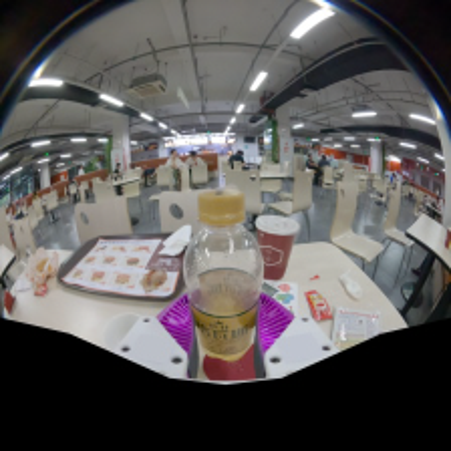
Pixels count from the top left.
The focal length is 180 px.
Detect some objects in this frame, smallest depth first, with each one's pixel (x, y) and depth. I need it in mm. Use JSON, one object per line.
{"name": "red ketchup packet", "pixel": [319, 307], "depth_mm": 274}
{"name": "red paper cup", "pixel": [276, 236], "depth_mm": 320}
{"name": "brown serving tray", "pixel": [178, 260], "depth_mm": 433}
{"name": "white crumpled napkin", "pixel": [178, 240], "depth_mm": 484}
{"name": "beige chair", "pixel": [101, 218], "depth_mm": 676}
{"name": "beige chair", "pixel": [176, 208], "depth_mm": 711}
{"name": "beige chair", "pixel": [343, 236], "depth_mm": 1217}
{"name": "beige chair", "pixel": [248, 182], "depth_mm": 1593}
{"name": "beige chair", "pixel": [301, 196], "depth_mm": 1699}
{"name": "beige chair", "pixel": [103, 192], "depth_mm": 1883}
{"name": "beige chair", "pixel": [129, 190], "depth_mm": 2940}
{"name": "beige chair", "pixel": [164, 178], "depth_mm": 3599}
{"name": "beige chair", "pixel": [200, 176], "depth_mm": 3873}

